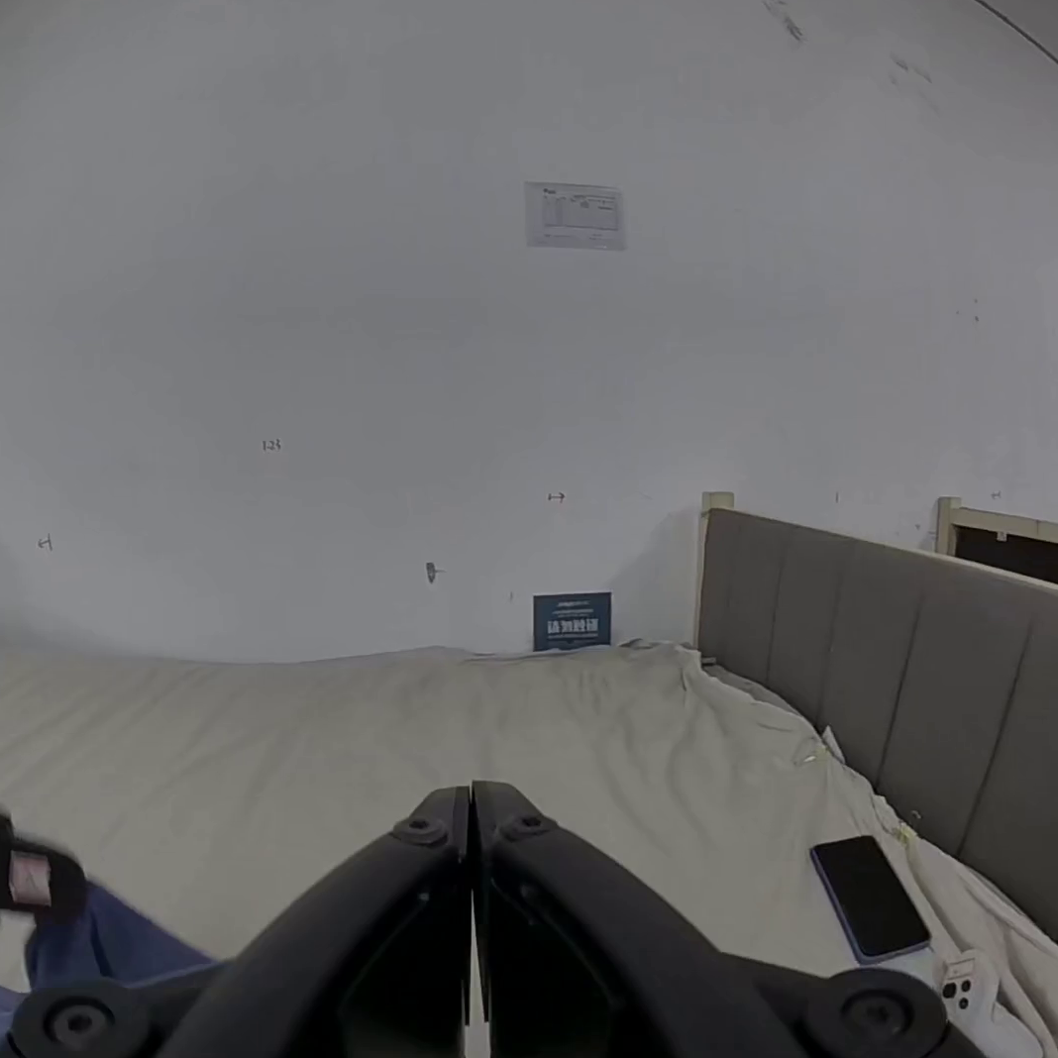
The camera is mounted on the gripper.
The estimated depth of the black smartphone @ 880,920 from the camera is 35.4 cm.
